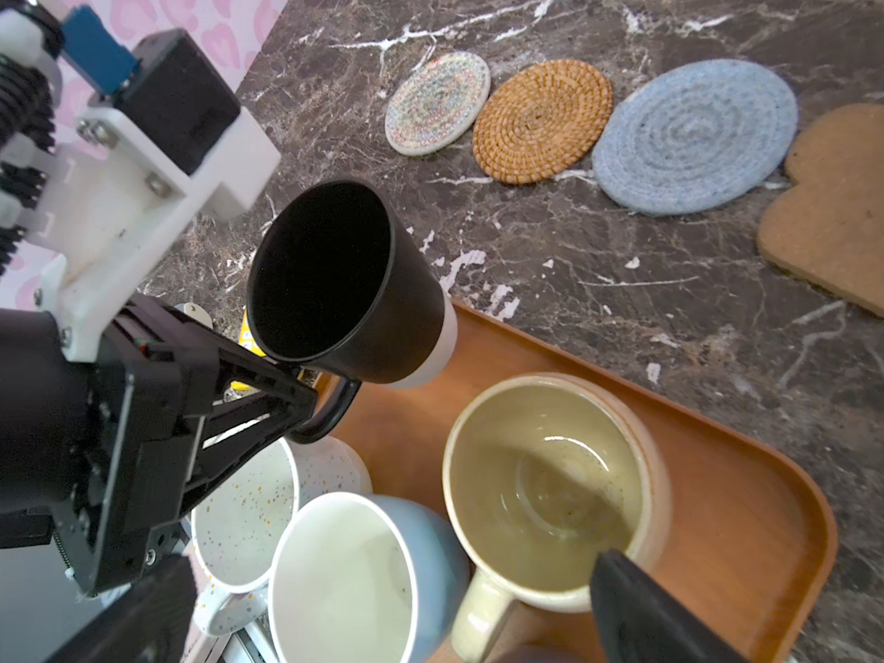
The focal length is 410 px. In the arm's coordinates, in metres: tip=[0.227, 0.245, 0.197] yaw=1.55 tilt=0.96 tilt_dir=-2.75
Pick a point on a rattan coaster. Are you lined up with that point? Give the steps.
Rattan coaster: at (541, 120)
Where the gripper would land if lowered vertically: (535, 537)
Error right in the picture ~ 0.041 m
Error up in the picture ~ 0.284 m
Picture right, in the arm's axes = (cos(yaw), sin(yaw)) = (cos(1.55), sin(1.55)) = (0.021, 1.000)
Picture up, in the arm's axes = (-sin(yaw), cos(yaw)) = (-1.000, 0.021)
Move = error right * picture right + error up * picture up = 0.041 * (0.021, 1.000) + 0.284 * (-1.000, 0.021) = (-0.283, 0.047) m
New position = tip + move = (0.227, 0.245) + (-0.283, 0.047) = (-0.056, 0.292) m
Length of the move = sqrt((-0.283)**2 + 0.047**2) = 0.287 m
Lined up (within 0.02 m)? 0.287 >= 0.02, so no
